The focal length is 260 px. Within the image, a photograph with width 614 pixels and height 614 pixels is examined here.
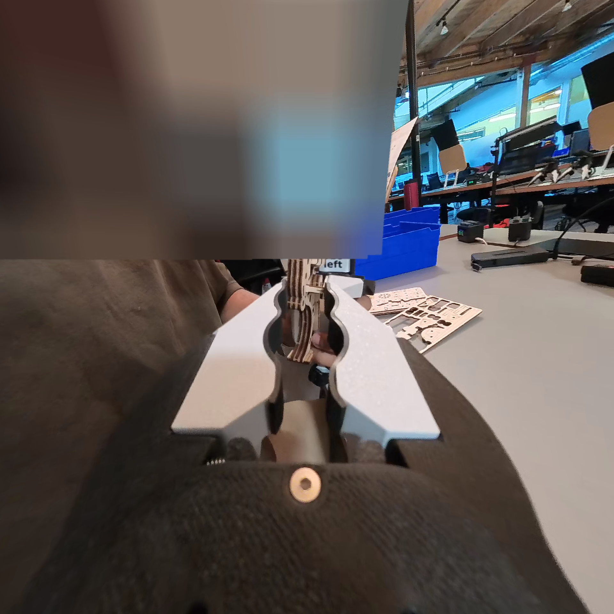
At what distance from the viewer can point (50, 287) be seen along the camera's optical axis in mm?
171

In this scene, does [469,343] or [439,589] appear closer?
[439,589]

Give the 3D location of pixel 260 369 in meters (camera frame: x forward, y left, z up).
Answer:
(0.080, 0.014, -0.019)

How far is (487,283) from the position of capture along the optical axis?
504 millimetres

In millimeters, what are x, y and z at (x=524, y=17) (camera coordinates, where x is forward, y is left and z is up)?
(4870, -4120, 5475)

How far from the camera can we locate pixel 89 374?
0.18 m

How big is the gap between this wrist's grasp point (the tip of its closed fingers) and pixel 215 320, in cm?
20.6

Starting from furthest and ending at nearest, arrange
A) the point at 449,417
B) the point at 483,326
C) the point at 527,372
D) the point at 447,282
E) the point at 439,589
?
the point at 447,282
the point at 483,326
the point at 527,372
the point at 449,417
the point at 439,589

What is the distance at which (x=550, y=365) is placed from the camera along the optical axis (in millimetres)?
279

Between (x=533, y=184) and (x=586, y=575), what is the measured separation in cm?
248.8

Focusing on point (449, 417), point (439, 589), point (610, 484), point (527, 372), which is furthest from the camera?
point (527, 372)

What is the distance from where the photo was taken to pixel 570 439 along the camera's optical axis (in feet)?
0.67

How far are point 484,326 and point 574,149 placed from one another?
486.1cm

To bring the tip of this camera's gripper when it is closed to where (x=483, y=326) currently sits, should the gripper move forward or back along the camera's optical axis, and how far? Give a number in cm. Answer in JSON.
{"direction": "forward", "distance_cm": 22.1}

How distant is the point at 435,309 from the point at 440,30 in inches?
283.24

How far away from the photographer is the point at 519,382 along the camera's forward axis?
10.52 inches

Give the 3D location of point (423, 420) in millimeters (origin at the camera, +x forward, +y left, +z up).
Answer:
(66, -30, -29)

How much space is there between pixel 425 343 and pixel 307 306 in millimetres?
262

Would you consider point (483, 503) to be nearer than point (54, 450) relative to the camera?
Yes

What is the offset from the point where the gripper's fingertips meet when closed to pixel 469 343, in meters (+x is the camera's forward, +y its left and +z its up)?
(0.190, -0.217, -0.063)

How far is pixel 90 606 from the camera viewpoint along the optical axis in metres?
0.04

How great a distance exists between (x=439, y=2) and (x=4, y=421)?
6.25m

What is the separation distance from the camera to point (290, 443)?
262mm

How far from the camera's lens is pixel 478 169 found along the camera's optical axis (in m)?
2.93

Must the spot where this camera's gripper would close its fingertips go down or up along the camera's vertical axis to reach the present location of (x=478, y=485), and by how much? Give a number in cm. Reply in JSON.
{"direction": "down", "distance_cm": 5.1}

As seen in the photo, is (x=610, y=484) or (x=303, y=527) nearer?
(x=303, y=527)

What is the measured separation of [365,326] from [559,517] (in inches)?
7.74
